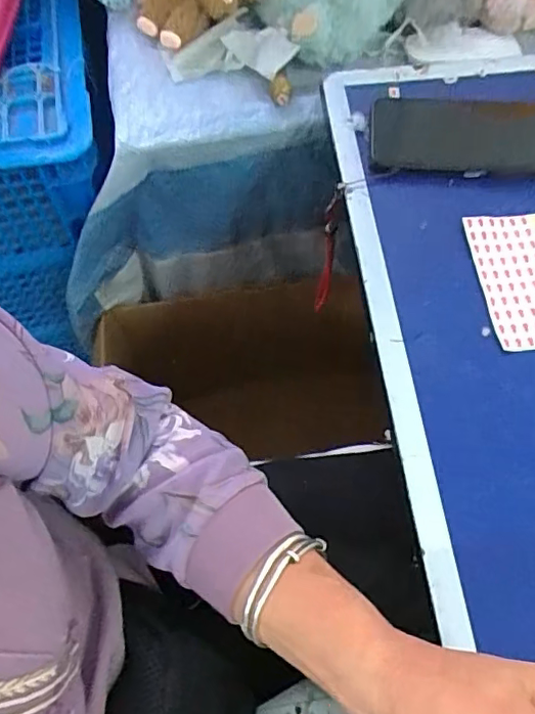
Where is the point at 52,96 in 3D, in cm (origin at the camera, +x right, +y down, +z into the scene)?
(-20.3, -24.3, 57.0)

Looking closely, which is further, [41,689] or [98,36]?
[98,36]

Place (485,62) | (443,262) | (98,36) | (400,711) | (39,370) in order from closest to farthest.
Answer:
(400,711), (39,370), (443,262), (485,62), (98,36)

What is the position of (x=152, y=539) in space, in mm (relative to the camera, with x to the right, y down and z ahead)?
(-71, 114, 355)

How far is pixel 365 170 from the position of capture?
0.497m

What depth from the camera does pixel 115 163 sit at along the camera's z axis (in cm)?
56.4

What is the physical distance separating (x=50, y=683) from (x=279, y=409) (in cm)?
75.3

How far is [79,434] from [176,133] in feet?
1.105

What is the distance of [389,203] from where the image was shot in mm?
484

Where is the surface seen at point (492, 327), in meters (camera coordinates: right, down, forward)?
(0.164, -0.020, 0.430)

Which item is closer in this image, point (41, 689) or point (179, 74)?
point (41, 689)

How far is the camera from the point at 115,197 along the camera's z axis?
0.577 meters

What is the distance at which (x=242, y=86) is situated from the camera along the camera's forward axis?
22.53 inches

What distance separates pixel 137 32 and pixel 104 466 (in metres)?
0.461

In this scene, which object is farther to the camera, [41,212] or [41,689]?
[41,212]

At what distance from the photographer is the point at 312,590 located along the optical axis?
30.0cm

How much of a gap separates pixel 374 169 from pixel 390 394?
0.201 metres

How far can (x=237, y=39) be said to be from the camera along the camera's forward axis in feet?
1.920

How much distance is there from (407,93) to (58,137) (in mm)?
316

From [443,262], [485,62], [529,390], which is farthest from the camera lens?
[485,62]

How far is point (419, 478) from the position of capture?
374 millimetres

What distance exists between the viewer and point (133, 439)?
362 mm

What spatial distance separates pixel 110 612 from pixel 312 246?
0.469 m
